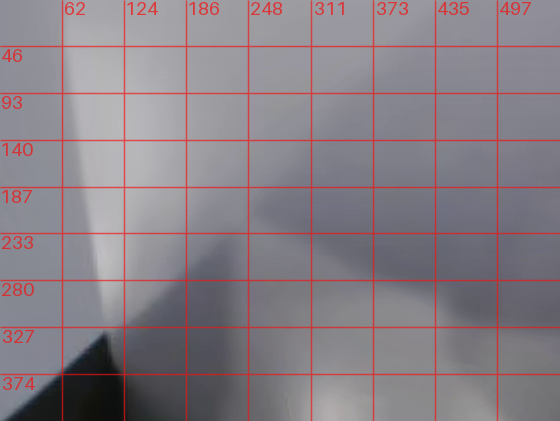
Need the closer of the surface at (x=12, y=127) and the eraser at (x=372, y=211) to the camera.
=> the eraser at (x=372, y=211)
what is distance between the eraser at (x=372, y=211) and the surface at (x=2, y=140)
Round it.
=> 0.05 m
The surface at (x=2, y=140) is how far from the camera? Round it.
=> 0.11 m
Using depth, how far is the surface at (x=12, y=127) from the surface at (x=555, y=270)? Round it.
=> 0.07 m
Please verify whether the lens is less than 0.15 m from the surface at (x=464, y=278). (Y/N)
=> Y
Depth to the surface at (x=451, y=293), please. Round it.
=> 0.09 m
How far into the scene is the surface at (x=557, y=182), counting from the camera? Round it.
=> 0.09 m
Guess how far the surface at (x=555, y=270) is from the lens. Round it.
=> 0.09 m
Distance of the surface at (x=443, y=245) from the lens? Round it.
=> 0.09 m
